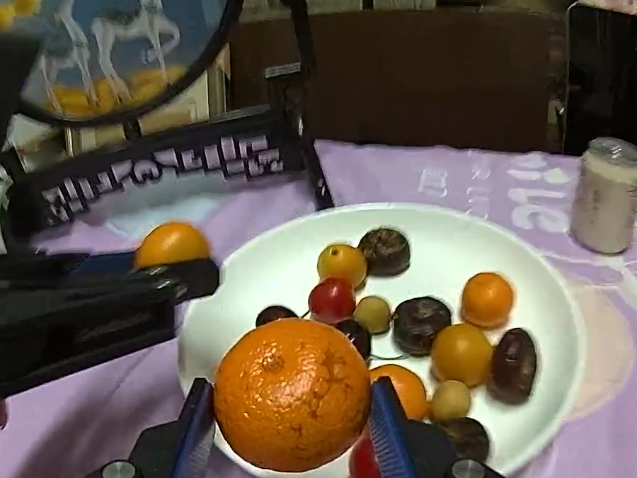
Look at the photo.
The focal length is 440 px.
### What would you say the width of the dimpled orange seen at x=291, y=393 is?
4.2 centimeters

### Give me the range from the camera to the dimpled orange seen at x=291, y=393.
10.7 centimeters

